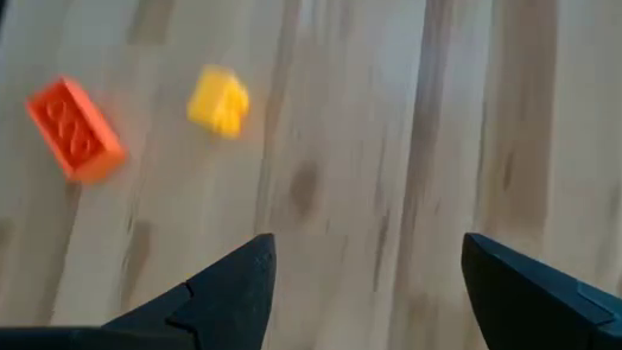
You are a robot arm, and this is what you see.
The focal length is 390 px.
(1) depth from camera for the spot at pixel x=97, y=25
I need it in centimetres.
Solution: roughly 29.4 centimetres
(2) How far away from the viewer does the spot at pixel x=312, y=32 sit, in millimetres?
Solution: roughly 269 millimetres
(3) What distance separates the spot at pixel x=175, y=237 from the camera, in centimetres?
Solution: roughly 25.9 centimetres
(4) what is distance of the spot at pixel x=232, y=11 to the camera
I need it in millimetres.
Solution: roughly 281 millimetres
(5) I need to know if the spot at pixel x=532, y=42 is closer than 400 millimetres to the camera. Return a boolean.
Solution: true
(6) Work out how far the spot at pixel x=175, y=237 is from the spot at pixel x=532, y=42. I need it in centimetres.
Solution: roughly 27.0 centimetres
